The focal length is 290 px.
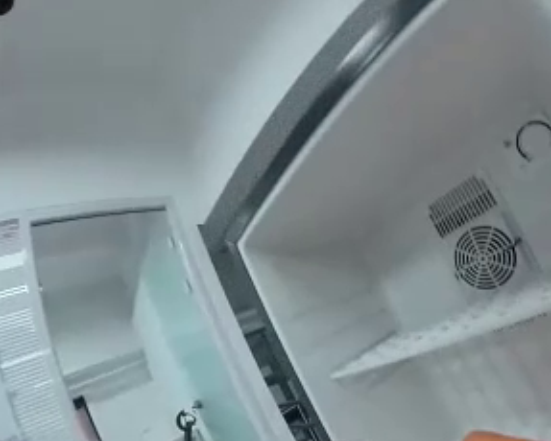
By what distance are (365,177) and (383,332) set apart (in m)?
0.221

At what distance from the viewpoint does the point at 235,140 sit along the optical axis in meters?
1.735

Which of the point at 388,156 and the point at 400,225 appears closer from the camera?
the point at 388,156

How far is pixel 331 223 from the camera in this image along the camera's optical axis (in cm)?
36.8

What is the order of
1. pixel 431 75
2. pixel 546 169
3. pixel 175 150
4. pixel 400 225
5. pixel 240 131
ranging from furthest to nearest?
pixel 175 150
pixel 240 131
pixel 400 225
pixel 546 169
pixel 431 75

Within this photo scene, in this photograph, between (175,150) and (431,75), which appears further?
(175,150)

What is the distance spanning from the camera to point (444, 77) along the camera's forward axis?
199 mm

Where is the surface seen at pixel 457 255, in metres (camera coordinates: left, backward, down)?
(-0.232, -0.325, 0.036)

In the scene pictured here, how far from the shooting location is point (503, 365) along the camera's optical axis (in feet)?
0.878

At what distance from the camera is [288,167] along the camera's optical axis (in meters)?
0.266

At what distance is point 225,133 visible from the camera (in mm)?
1818

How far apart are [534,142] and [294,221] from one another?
0.941 feet

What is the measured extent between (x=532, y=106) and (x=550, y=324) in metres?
0.258

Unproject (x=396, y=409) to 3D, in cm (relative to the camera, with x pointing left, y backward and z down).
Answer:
(-15.1, -29.8, 24.3)

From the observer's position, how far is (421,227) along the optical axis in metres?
0.371

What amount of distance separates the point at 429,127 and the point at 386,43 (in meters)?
0.107

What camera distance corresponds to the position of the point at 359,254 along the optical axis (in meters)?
0.433

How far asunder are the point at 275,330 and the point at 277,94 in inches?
52.07

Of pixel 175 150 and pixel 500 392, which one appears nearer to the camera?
pixel 500 392

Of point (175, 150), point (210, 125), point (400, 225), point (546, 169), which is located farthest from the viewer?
point (175, 150)

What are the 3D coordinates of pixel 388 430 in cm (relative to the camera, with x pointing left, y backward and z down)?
(-13.3, -27.7, 25.9)

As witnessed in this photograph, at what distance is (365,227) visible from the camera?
0.417m

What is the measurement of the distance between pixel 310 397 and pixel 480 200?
12.39 inches
